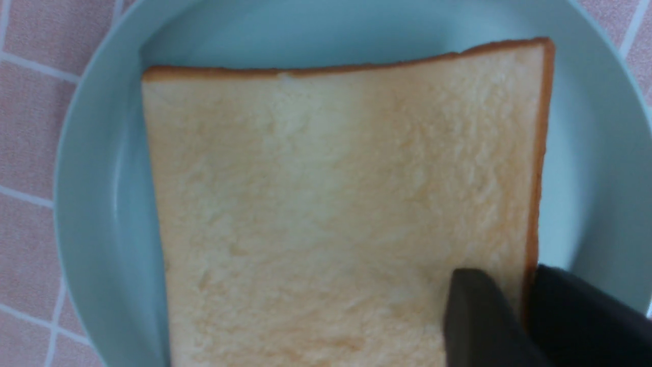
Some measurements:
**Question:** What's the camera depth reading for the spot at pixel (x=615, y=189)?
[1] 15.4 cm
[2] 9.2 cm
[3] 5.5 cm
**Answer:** 1

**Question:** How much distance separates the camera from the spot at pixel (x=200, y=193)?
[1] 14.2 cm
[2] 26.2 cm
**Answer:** 1

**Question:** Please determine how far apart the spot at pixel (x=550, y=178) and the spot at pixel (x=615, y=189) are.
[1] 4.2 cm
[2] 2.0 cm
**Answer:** 2

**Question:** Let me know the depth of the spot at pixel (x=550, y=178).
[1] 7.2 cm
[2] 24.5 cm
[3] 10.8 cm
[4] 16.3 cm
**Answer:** 4

